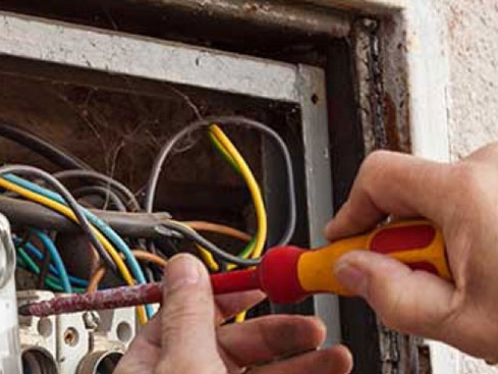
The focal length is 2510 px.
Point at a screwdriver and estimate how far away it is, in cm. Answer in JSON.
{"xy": [281, 272], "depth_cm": 132.3}
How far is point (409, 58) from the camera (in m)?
1.706
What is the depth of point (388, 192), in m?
1.299
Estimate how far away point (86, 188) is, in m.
1.693
